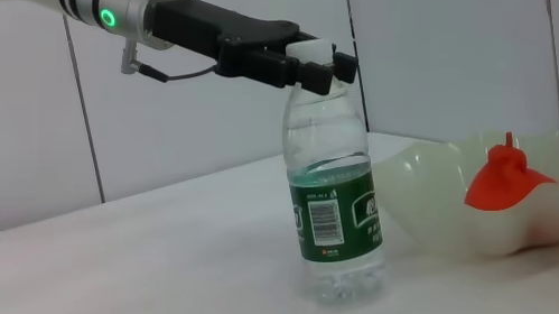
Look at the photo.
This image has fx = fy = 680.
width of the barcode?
The barcode: about 2.0cm.

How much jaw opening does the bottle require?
5.6cm

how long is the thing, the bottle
Approximately 14.0cm.

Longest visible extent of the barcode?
It measures roughly 3.0cm.

